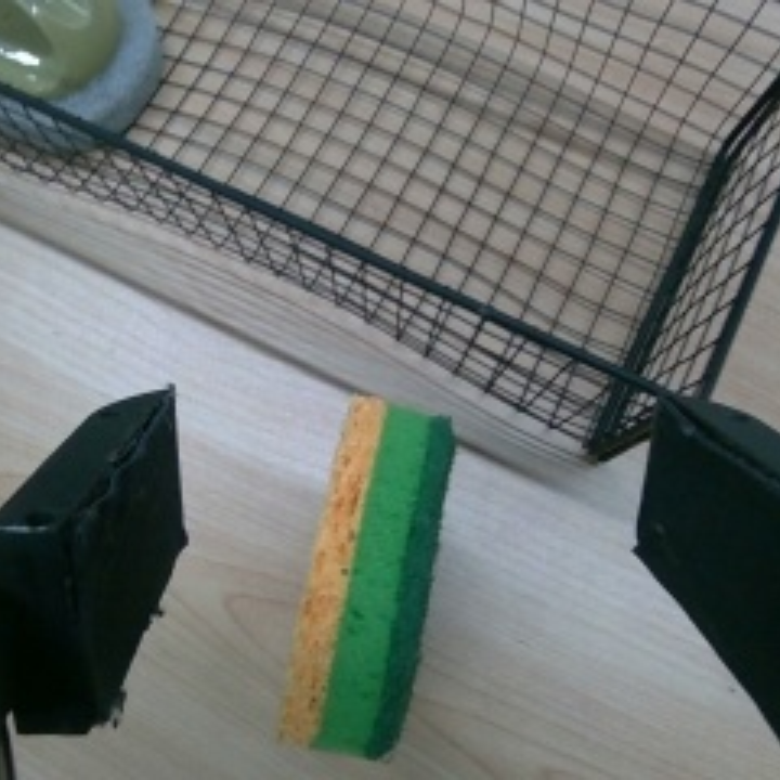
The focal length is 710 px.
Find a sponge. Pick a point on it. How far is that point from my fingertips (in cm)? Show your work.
Where the fingertips would meet: pixel (405, 430), depth ≈ 11.2 cm
Sponge: pixel (352, 667), depth ≈ 14.4 cm
Ahead = object depth - fingertip depth = 14.4 - 11.2 = 3.2 cm
Right of the fingertips ≈ -0.8 cm
Down from the fingertips ≈ 5.1 cm
Distance = √(ahead² + right² + down²) = √(3.2² + (-0.8)² + 5.1²) = 6.1 cm
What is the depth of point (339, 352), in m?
0.268
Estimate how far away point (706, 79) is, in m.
0.296
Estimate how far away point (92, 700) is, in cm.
7.0
